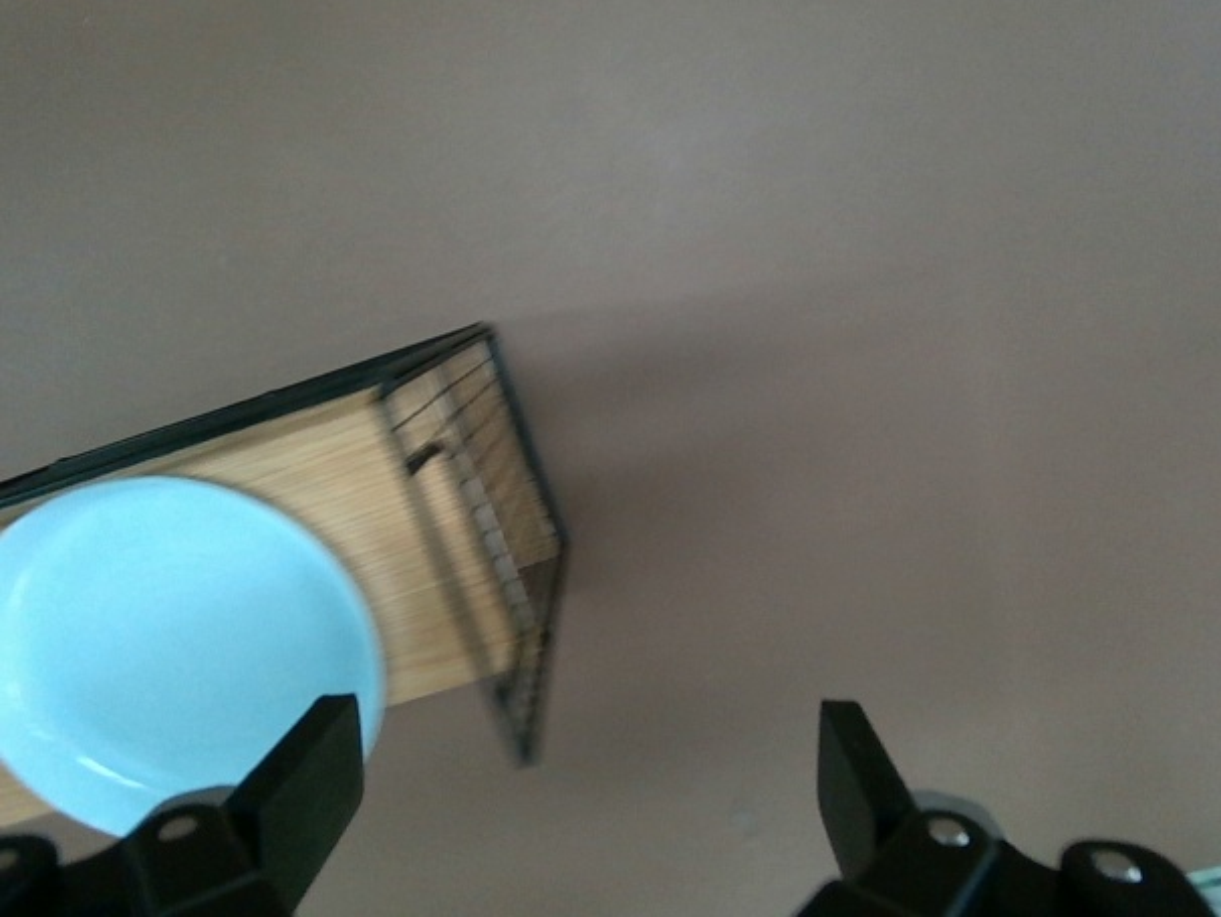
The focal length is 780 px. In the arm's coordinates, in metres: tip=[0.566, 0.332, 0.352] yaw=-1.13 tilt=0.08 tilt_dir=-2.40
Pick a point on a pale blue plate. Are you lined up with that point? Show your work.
Pale blue plate: pixel (176, 619)
Going straight down, the gripper lands at: (614, 421)
Error right in the image ≈ -0.205 m
Error up in the image ≈ -0.062 m
Image right, in the arm's axes = (cos(yaw), sin(yaw)) = (cos(-1.13), sin(-1.13)) = (0.427, -0.904)
Image up, in the arm's axes = (-sin(yaw), cos(yaw)) = (0.904, 0.427)
Move = error right × image right + error up × image up = -0.205 × (0.427, -0.904) + (-0.062) × (0.904, 0.427) = (-0.144, 0.159) m
Target = tip + move = (0.566, 0.332) + (-0.144, 0.159) = (0.422, 0.491) m
Distance to move = √((-0.144)² + 0.159²) = 0.215 m
Lined up (within 0.02 m)? 0.215 ≥ 0.02, so no
